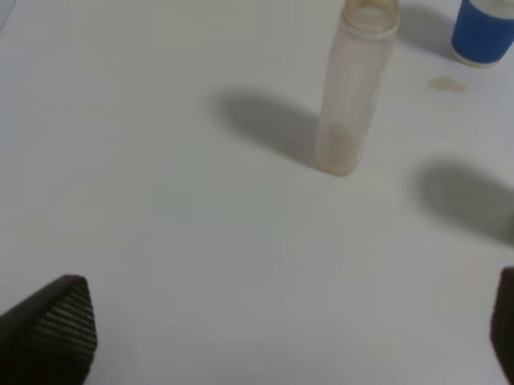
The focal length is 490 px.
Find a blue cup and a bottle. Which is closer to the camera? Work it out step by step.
Blue cup: at (483, 38), depth ≈ 51.8 cm
Bottle: at (365, 39), depth ≈ 34.3 cm
Depths: 34.3 < 51.8
Closer: bottle
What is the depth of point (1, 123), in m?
0.460
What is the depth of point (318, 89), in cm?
52.0
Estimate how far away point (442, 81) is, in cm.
54.1
